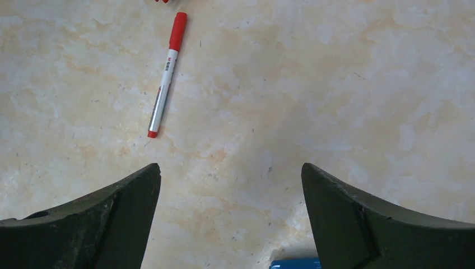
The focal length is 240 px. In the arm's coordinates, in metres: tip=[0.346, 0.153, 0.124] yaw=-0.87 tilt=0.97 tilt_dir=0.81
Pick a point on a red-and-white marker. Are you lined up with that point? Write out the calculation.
Red-and-white marker: at (180, 19)
Spot straight below the gripper: (249, 164)
Gap right in the image ~ -0.075 m
Gap up in the image ~ 0.160 m
Image right, in the arm's axes = (cos(yaw), sin(yaw)) = (cos(-0.87), sin(-0.87)) = (0.645, -0.764)
Image up, in the arm's axes = (-sin(yaw), cos(yaw)) = (0.764, 0.645)
Move = gap right * image right + gap up * image up = -0.075 * (0.645, -0.764) + 0.160 * (0.764, 0.645) = (0.074, 0.161) m
New position = tip + move = (0.346, 0.153) + (0.074, 0.161) = (0.420, 0.314) m
Distance to move = sqrt(0.074**2 + 0.161**2) = 0.177 m
Lined up (within 0.02 m)? 0.177 >= 0.02, so no
